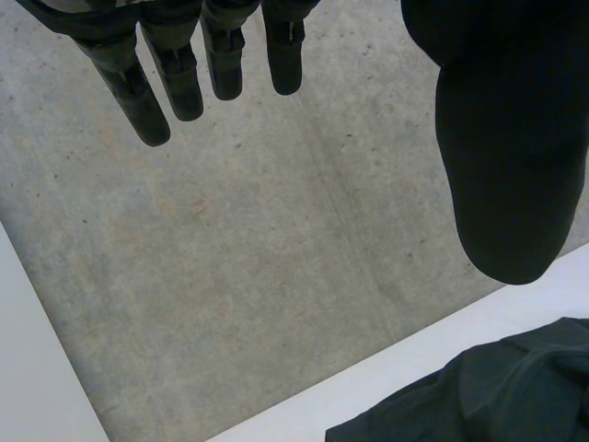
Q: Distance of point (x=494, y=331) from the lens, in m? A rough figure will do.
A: 0.64 m from the camera.
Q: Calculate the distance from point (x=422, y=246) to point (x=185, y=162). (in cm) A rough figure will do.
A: Close to 50 cm.
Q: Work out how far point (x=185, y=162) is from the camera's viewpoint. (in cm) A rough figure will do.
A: About 67 cm from the camera.
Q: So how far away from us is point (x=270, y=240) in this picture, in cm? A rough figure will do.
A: The depth is 70 cm.
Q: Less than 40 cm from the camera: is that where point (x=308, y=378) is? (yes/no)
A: No.
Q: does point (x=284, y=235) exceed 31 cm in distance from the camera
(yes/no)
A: Yes.
